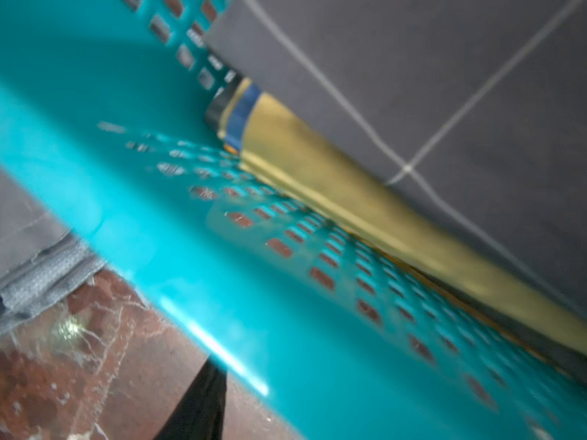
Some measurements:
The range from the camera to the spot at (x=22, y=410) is 6.2 in.
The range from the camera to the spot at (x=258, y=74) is 2.8 in.
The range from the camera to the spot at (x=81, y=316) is 6.1 in.
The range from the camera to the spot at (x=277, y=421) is 5.3 in.
